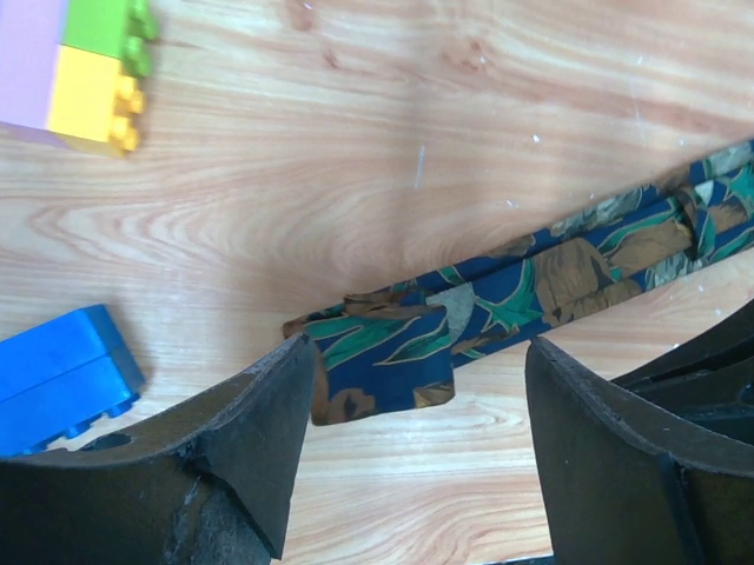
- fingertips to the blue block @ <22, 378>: 15 cm.
